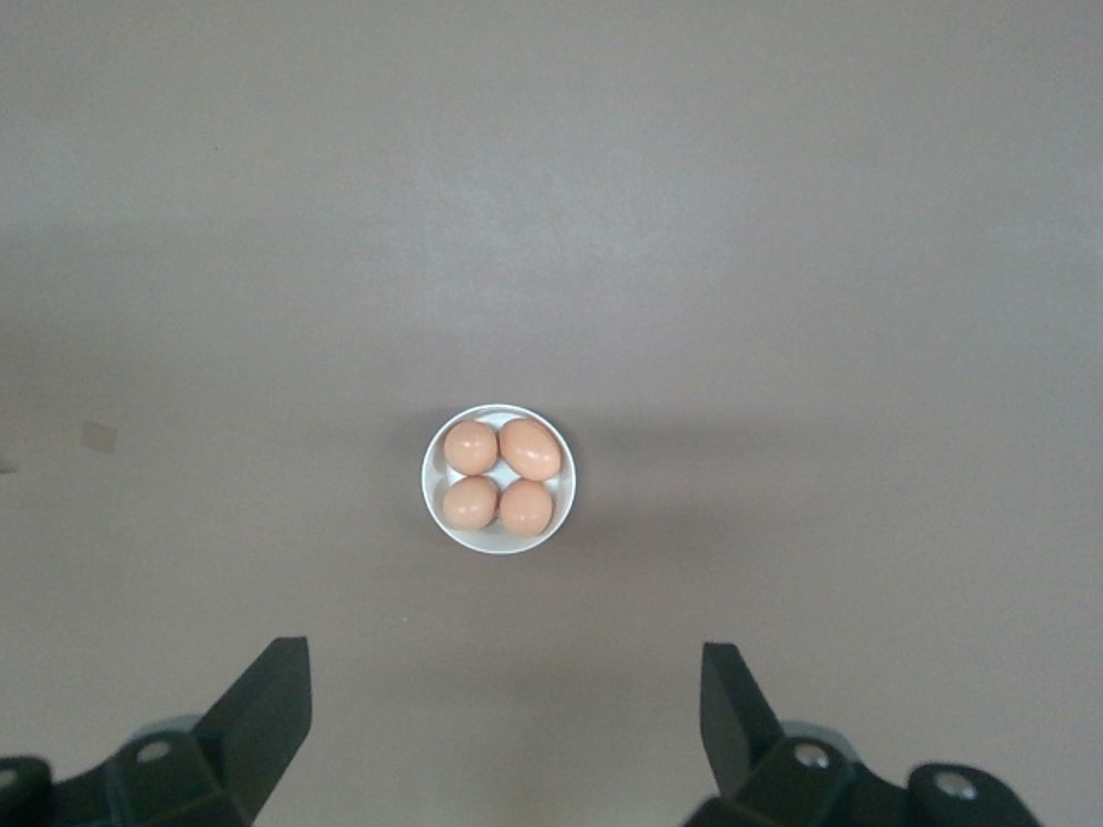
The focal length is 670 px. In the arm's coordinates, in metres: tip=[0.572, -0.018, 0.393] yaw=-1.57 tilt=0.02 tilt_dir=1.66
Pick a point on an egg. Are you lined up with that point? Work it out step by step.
Egg: at (529, 448)
Going straight down, the gripper lands at: (546, 439)
Gap right in the picture ≈ -0.013 m
Gap up in the picture ≈ -0.007 m
Picture right, in the arm's axes = (cos(yaw), sin(yaw)) = (cos(-1.57), sin(-1.57)) = (0.001, -1.000)
Picture up, in the arm's axes = (-sin(yaw), cos(yaw)) = (1.000, 0.001)
Move = gap right × picture right + gap up × picture up = -0.013 × (0.001, -1.000) + (-0.007) × (1.000, 0.001) = (-0.007, 0.013) m
Target = tip + move = (0.572, -0.018) + (-0.007, 0.013) = (0.565, -0.005) m
Length of the move = √((-0.007)² + 0.013²) = 0.015 m
Lined up (within 0.02 m)? 0.015 < 0.02, so yes
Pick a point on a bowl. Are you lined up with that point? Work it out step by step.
Bowl: at (438, 478)
Going straight down, the gripper lands at: (546, 439)
Gap right in the picture ≈ -0.088 m
Gap up in the picture ≈ -0.033 m
Picture right, in the arm's axes = (cos(yaw), sin(yaw)) = (cos(-1.57), sin(-1.57)) = (0.001, -1.000)
Picture up, in the arm's axes = (-sin(yaw), cos(yaw)) = (1.000, 0.001)
Move = gap right × picture right + gap up × picture up = -0.088 × (0.001, -1.000) + (-0.033) × (1.000, 0.001) = (-0.033, 0.088) m
Target = tip + move = (0.572, -0.018) + (-0.033, 0.088) = (0.539, 0.070) m
Length of the move = √((-0.033)² + 0.088²) = 0.094 m
Lined up (within 0.02 m)? 0.094 ≥ 0.02, so no
